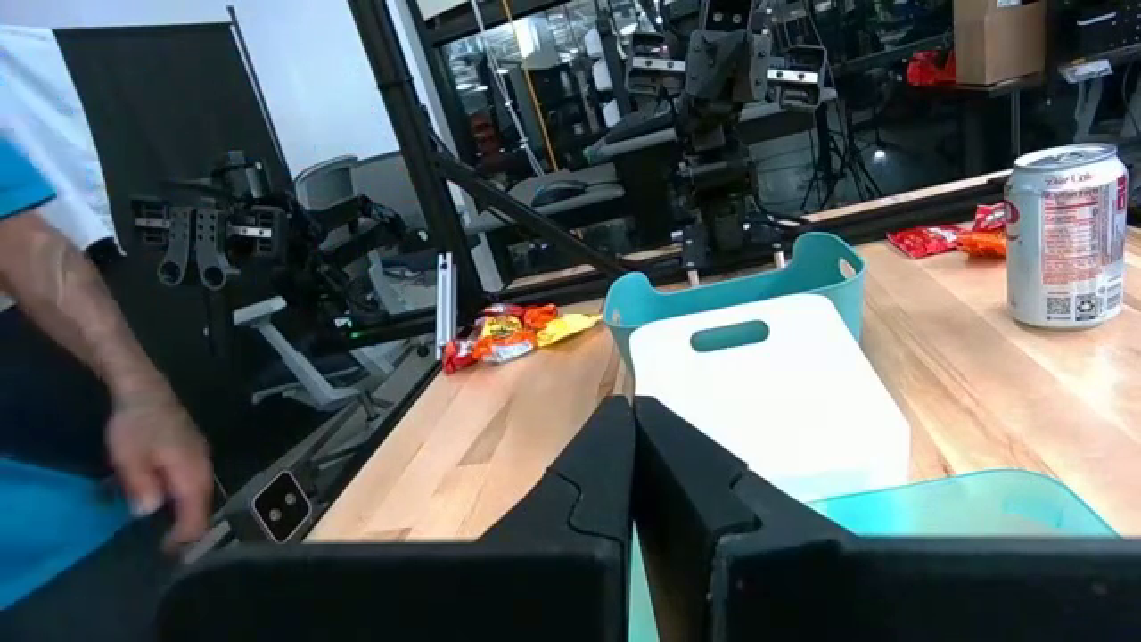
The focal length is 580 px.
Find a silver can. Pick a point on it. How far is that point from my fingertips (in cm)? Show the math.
Where the fingertips would meet: pixel (638, 420), depth ~ 10.9 cm
Silver can: pixel (1067, 186), depth ~ 38.0 cm
Ahead = object depth - fingertip depth = 38.0 - 10.9 = 27.1 cm
Right of the fingertips ~ 31.1 cm
Down from the fingertips ~ -10.8 cm
Straight-line distance = sqrt(ahead**2 + right**2 + down**2) = sqrt(27.1**2 + 31.1**2 + (-10.8)**2) = 42.6 cm
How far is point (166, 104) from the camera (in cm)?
211.5
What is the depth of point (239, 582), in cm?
3.5
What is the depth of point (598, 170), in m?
1.373
